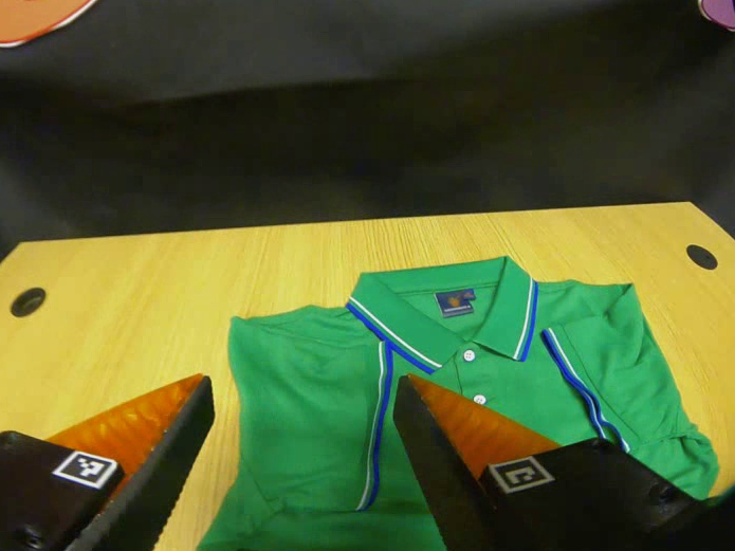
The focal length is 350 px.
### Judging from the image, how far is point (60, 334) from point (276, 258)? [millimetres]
around 234 millimetres

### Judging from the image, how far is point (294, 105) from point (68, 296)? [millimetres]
around 322 millimetres

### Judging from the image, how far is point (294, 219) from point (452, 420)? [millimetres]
around 291 millimetres

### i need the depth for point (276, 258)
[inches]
around 12.6 inches

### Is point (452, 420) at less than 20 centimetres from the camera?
yes

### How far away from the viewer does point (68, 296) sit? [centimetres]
around 25.4 centimetres

